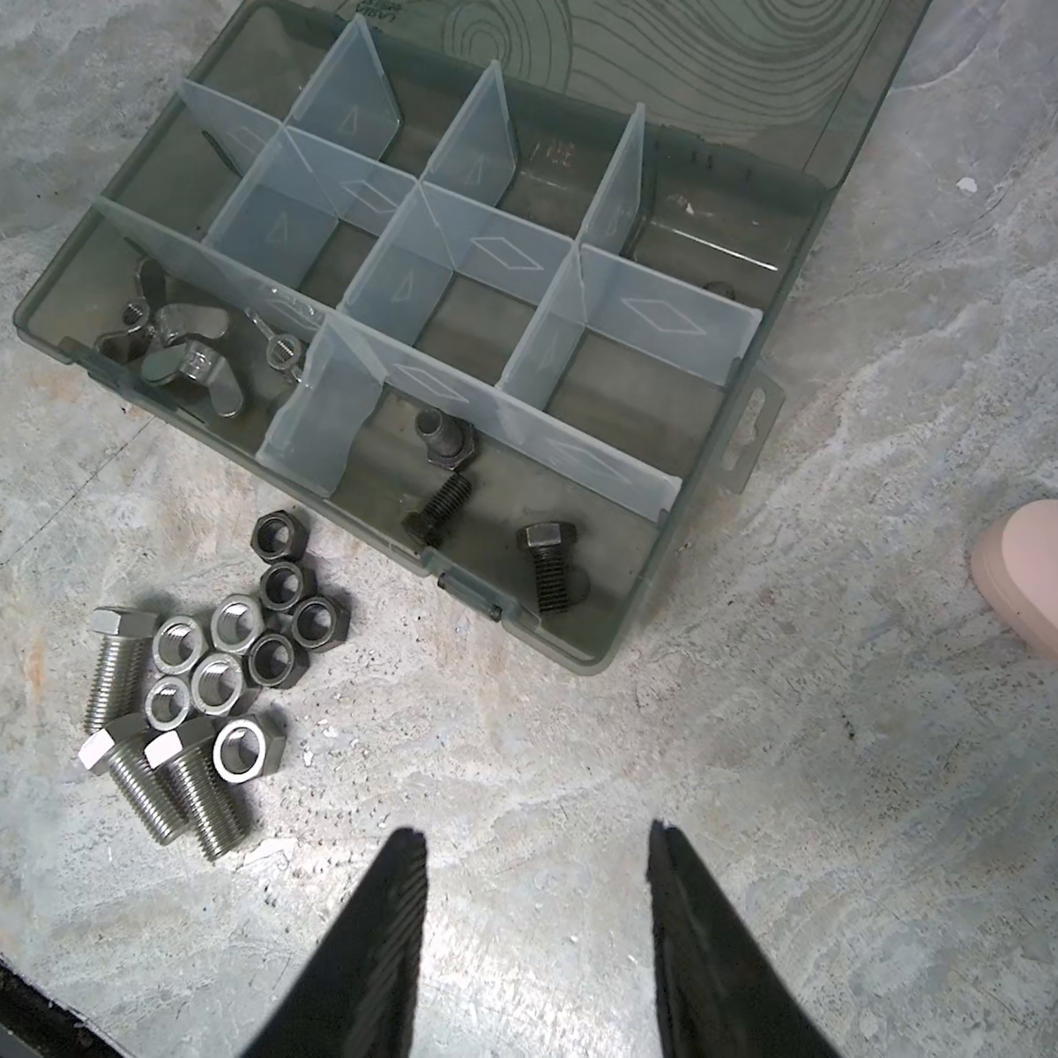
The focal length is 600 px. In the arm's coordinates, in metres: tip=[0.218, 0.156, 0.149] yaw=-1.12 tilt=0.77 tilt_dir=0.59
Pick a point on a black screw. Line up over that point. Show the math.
Black screw: pixel (546, 538)
Where the gripper would land: (572, 770)
Offset right in the picture ≈ -0.006 m
Offset up in the picture ≈ 0.081 m
Picture right, in the arm's axes = (cos(yaw), sin(yaw)) = (cos(-1.12), sin(-1.12)) = (0.436, -0.900)
Picture up, in the arm's axes = (-sin(yaw), cos(yaw)) = (0.900, 0.436)
Move = offset right × picture right + offset up × picture up = -0.006 × (0.436, -0.900) + 0.081 × (0.900, 0.436) = (0.070, 0.041) m
New position = tip + move = (0.218, 0.156) + (0.070, 0.041) = (0.288, 0.197) m
Length of the move = √(0.070² + 0.041²) = 0.081 m
Lined up before moving (within 0.02 m)? 0.081 ≥ 0.02, so no
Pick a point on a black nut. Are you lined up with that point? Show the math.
Black nut: pixel (281, 534)
Where the gripper would land: (572, 770)
Offset right in the picture ≈ -0.131 m
Offset up in the picture ≈ 0.094 m
Picture right, in the arm's axes = (cos(yaw), sin(yaw)) = (cos(-1.12), sin(-1.12)) = (0.436, -0.900)
Picture up, in the arm's axes = (-sin(yaw), cos(yaw)) = (0.900, 0.436)
Move = offset right × picture right + offset up × picture up = -0.131 × (0.436, -0.900) + 0.094 × (0.900, 0.436) = (0.027, 0.159) m
New position = tip + move = (0.218, 0.156) + (0.027, 0.159) = (0.245, 0.315) m
Length of the move = √(0.027² + 0.159²) = 0.161 m
Lined up (within 0.02 m)? 0.161 ≥ 0.02, so no
